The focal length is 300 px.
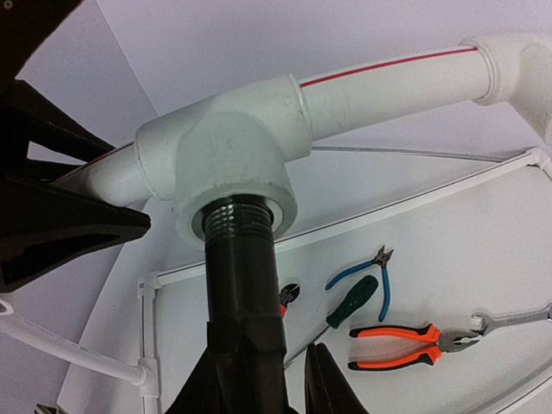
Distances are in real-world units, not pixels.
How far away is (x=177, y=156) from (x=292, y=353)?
39.4cm

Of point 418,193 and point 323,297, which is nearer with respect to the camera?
point 323,297

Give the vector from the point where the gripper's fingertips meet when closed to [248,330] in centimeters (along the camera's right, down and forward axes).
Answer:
(-0.4, -2.3, -2.7)

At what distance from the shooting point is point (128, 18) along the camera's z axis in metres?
0.492

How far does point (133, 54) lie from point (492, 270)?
843mm

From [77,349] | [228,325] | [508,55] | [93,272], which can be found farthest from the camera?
[93,272]

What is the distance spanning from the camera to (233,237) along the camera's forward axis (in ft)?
0.255

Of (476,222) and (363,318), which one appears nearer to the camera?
(363,318)

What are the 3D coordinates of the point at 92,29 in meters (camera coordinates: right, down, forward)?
(-0.377, -0.378, 0.473)

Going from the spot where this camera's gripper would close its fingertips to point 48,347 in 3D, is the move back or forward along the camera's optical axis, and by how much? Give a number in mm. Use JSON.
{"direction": "forward", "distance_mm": 145}

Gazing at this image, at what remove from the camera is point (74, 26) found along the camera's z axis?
43.0 cm

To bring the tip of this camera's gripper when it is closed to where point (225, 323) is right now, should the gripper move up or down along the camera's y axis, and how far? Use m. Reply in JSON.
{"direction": "up", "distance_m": 0.024}

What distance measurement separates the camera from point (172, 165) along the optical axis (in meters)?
0.101

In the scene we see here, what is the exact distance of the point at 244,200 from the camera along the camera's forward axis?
0.275 ft

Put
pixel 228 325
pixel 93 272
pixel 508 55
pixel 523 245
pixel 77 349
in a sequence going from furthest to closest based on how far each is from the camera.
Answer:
pixel 93 272 → pixel 523 245 → pixel 77 349 → pixel 508 55 → pixel 228 325

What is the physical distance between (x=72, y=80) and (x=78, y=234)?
0.547m

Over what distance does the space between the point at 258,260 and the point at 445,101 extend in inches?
3.82

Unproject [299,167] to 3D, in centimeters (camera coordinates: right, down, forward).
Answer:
(6.4, -8.6, 63.5)

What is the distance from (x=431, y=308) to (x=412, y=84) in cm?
40.5

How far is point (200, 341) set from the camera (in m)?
0.450

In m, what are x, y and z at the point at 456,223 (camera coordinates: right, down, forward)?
(0.336, 0.029, 0.461)

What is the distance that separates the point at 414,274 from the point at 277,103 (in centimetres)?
43.1

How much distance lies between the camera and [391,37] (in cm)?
42.0

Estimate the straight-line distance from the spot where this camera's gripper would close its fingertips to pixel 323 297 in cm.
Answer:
37.7

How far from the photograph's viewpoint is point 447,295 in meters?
0.395

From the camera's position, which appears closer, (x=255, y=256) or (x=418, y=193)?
(x=255, y=256)

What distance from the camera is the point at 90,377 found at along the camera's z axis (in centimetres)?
43.8
